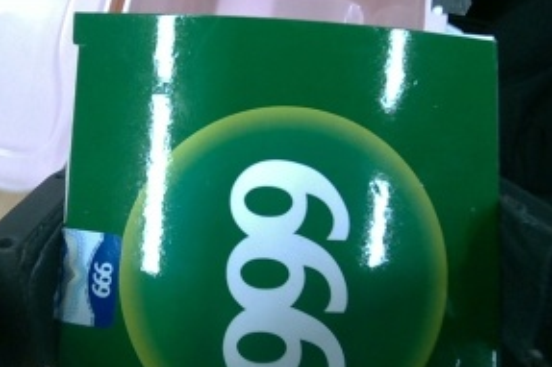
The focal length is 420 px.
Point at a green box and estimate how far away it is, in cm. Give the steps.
Location: (281, 264)
Edge pixels: (67, 200), (494, 203)
Apparent span = sqrt((494 - 67)^2 + (203 - 200)^2) = 427 px
Real span ≈ 7.6 cm
Depth = focal length * real span / apparent span = 420 * 7.6 / 427 = 7.5 cm
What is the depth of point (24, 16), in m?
0.261
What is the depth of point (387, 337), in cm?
7.1
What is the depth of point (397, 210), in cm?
7.2
